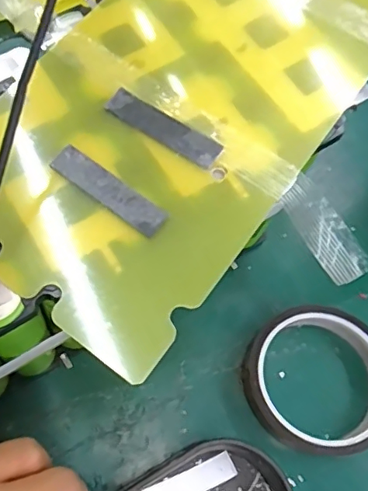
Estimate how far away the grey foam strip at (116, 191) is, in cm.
23.8
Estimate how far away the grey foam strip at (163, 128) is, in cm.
25.1
